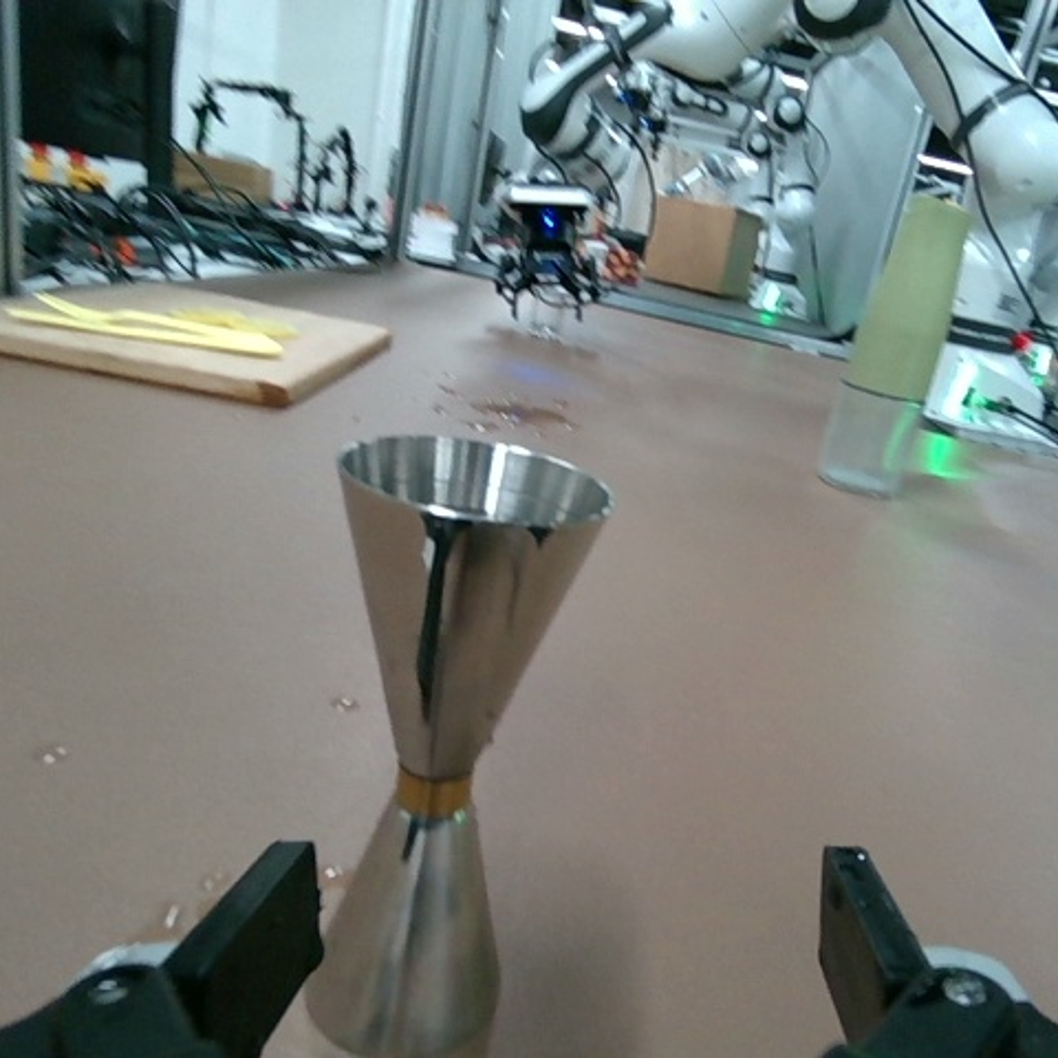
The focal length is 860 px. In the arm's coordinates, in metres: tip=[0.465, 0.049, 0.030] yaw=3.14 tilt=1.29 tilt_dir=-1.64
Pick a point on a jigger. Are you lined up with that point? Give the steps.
Jigger: pixel (437, 739)
Spot straight below the gripper: (538, 1029)
Offset right in the image ≈ -0.029 m
Offset up in the image ≈ 0.000 m
Image right, in the arm's axes = (cos(yaw), sin(yaw)) = (cos(3.14), sin(3.14)) = (-1.000, 0.002)
Image up, in the arm's axes = (-sin(yaw), cos(yaw)) = (-0.002, -1.000)
Move = offset right × image right + offset up × image up = -0.029 × (-1.000, 0.002) + 0.000 × (-0.002, -1.000) = (0.029, 0.000) m
New position = tip + move = (0.465, 0.049) + (0.029, 0.000) = (0.494, 0.049) m
Distance to move = √(0.029² + 0.000²) = 0.029 m
Lined up (within 0.02 m)? 0.029 ≥ 0.02, so no
